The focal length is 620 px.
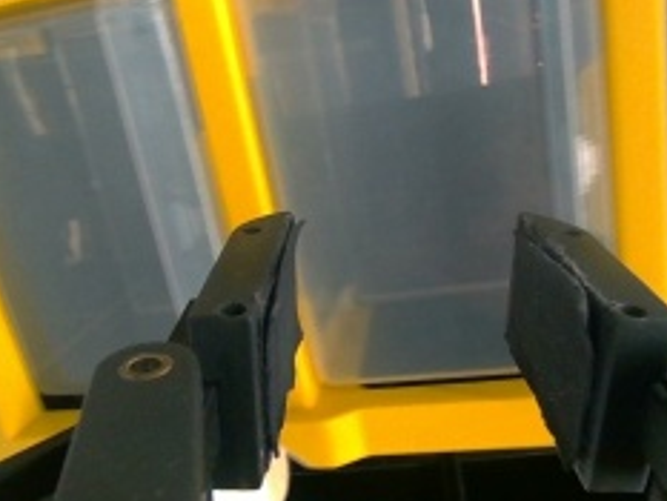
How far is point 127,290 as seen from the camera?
181 mm

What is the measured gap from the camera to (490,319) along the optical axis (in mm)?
161

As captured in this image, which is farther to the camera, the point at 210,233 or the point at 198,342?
the point at 210,233

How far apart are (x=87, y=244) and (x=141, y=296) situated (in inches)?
0.83

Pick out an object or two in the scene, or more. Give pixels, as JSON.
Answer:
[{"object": "clear drawers", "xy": [422, 176]}]

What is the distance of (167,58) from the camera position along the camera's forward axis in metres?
0.15

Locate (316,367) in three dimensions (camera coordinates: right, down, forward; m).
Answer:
(-0.005, 0.033, 0.177)

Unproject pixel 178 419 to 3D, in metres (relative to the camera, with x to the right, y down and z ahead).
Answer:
(-0.015, 0.017, 0.062)

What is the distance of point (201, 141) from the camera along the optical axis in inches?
6.19

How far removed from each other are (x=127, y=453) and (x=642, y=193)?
0.12 meters

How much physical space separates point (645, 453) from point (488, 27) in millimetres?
98

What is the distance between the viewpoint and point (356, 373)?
17.5 centimetres

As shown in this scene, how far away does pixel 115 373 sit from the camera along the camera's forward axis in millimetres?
69

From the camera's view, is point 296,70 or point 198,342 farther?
point 296,70

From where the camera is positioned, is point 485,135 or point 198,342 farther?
point 485,135

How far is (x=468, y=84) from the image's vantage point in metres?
0.14

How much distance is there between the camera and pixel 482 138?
0.480 ft

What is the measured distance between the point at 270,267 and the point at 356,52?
76mm
